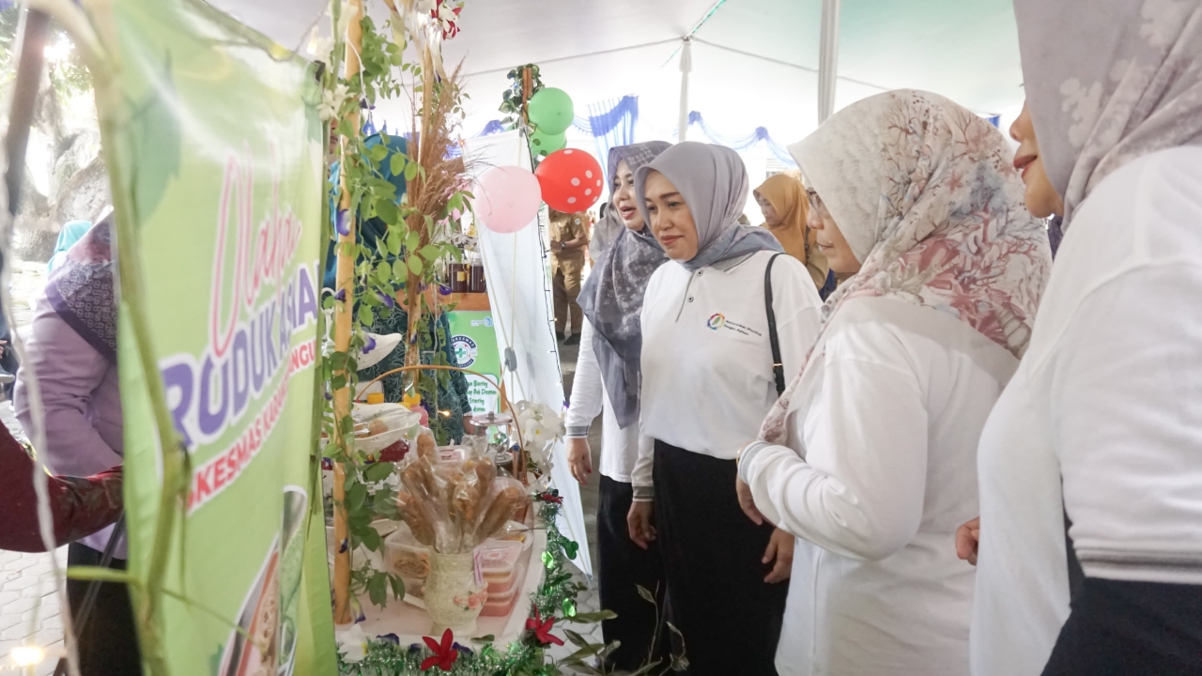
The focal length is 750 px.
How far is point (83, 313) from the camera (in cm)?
109.5
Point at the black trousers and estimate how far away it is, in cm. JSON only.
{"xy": [716, 567], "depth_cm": 155.0}
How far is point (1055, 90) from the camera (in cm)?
78.2
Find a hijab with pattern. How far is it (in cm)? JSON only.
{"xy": [926, 218], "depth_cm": 102.6}
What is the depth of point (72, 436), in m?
1.132
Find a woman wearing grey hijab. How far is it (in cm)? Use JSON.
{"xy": [712, 406], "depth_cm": 153.5}
